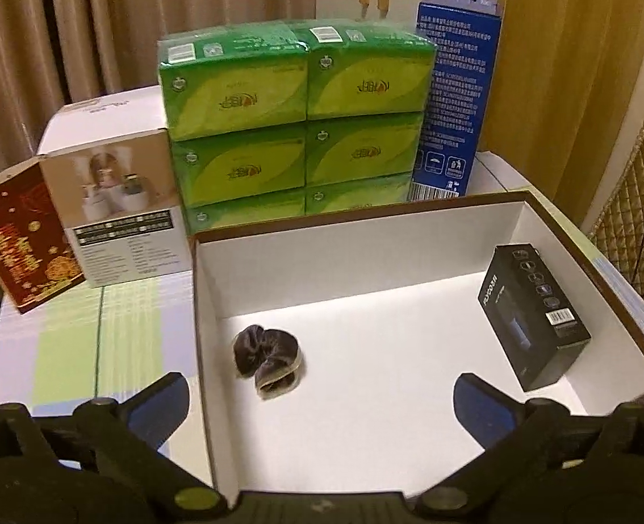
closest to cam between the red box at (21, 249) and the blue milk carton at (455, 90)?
The red box.
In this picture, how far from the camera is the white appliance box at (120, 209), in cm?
38.9 cm.
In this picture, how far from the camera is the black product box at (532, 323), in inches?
13.5 in.
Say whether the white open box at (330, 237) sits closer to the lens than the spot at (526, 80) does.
Yes.
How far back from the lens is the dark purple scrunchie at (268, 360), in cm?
34.8 cm.
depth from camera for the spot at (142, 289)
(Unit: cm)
44.8 cm.
